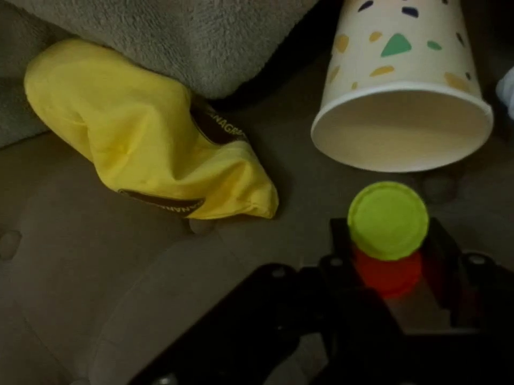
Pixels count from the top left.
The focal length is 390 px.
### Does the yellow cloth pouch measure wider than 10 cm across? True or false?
False.

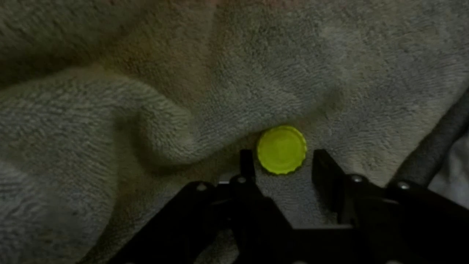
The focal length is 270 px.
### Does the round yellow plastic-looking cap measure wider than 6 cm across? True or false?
False.

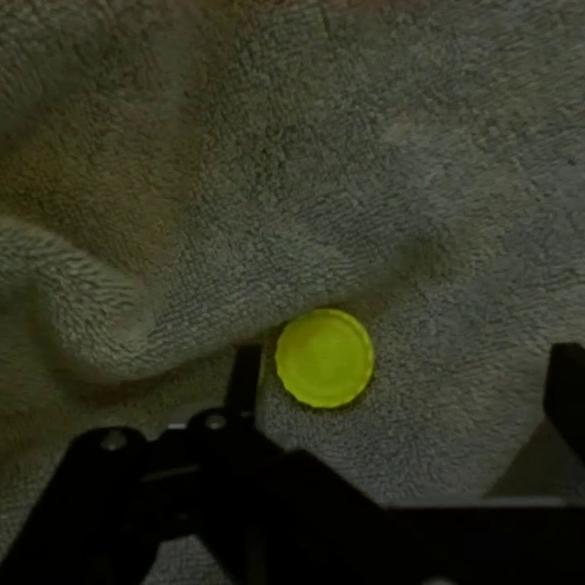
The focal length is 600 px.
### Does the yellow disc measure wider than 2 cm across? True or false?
True.

